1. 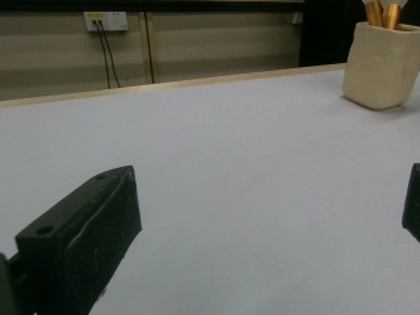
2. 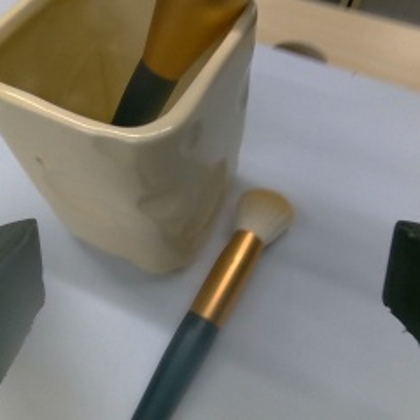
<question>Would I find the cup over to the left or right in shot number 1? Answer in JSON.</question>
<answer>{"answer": "right"}</answer>
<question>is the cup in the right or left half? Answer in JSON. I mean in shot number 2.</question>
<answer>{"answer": "left"}</answer>
